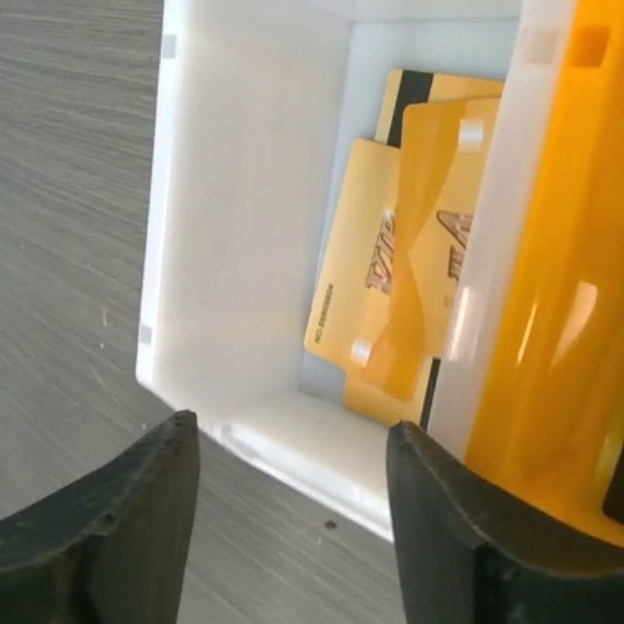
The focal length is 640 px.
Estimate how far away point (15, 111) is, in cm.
40.2
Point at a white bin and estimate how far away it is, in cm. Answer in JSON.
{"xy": [276, 65], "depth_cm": 20.8}
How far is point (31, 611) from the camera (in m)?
0.055
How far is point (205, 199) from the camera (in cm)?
20.5
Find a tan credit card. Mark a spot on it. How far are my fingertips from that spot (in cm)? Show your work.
Where the fingertips would meet: at (291, 428), depth ≈ 14.9 cm
Tan credit card: at (446, 133), depth ≈ 21.1 cm
Forward = object depth − fingertip depth = 21.1 − 14.9 = 6.2 cm
Right of the fingertips ≈ 5.0 cm
Down from the fingertips ≈ -9.1 cm
Distance = √(forward² + right² + down²) = √(6.2² + 5.0² + (-9.1)²) = 12.1 cm
